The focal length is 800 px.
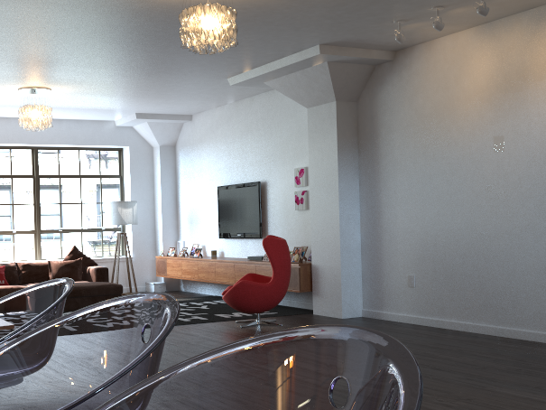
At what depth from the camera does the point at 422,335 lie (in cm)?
791

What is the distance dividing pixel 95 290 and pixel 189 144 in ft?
11.6

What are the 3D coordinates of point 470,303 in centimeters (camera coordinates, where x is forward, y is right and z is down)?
(808, 196, 98)

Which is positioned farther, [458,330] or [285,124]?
[285,124]

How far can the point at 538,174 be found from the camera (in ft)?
24.2

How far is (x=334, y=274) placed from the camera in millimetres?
9515

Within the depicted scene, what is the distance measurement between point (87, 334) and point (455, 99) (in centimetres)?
709

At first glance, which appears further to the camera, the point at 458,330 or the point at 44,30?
the point at 458,330

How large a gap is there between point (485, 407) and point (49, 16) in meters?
4.74

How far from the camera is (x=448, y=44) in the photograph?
830 cm

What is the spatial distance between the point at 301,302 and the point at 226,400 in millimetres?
9635

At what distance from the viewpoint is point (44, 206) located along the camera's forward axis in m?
13.4

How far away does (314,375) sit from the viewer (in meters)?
1.01

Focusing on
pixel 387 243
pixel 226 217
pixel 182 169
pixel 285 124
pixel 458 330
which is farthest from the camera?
pixel 182 169

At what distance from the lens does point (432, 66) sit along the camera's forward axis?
8.50 metres

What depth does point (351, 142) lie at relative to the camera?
9.54 meters

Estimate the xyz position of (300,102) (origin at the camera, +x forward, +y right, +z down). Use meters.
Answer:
(9.94, 0.34, -1.26)

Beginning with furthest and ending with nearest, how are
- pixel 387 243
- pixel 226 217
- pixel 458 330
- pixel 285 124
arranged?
pixel 226 217
pixel 285 124
pixel 387 243
pixel 458 330

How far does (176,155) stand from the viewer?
14.0 metres

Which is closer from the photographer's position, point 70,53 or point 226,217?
point 70,53

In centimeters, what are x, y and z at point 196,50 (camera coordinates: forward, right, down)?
(604, -58, -116)

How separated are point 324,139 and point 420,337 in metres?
2.89

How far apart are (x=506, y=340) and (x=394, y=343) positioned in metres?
6.94
